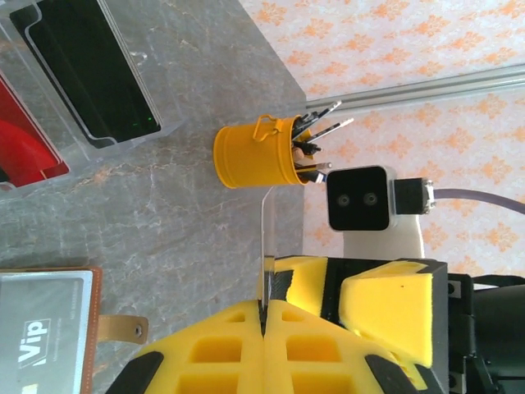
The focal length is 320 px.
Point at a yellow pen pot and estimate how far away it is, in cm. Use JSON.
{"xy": [250, 156], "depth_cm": 42.1}
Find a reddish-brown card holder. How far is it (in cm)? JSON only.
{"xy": [93, 327], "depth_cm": 26.2}
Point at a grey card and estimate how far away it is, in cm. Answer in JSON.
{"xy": [41, 345], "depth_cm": 22.4}
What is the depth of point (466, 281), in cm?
17.3
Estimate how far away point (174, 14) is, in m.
0.381
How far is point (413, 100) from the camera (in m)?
0.762
